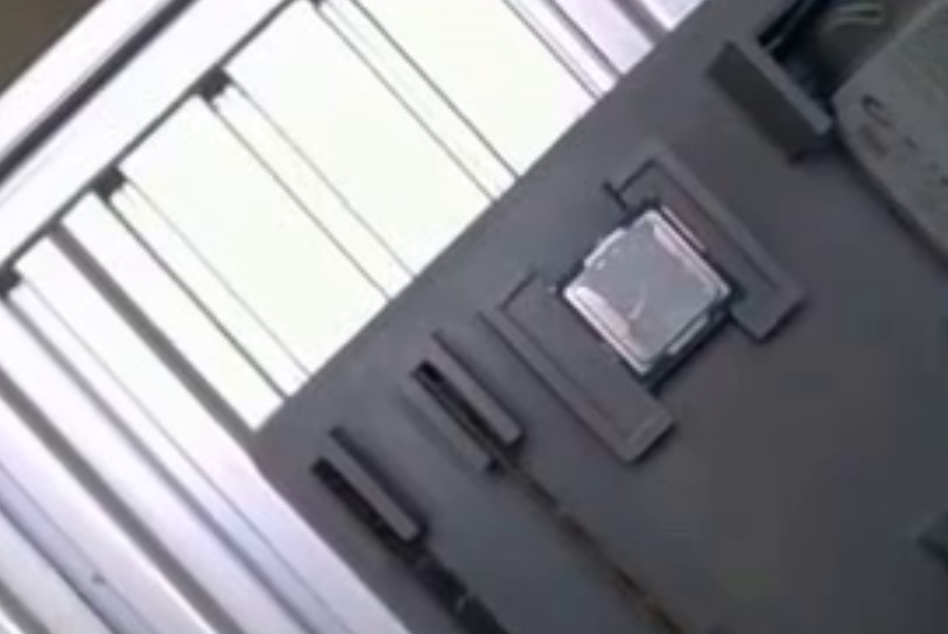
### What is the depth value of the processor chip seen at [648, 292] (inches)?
14.1 in.

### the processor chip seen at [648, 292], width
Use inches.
1.4 in.

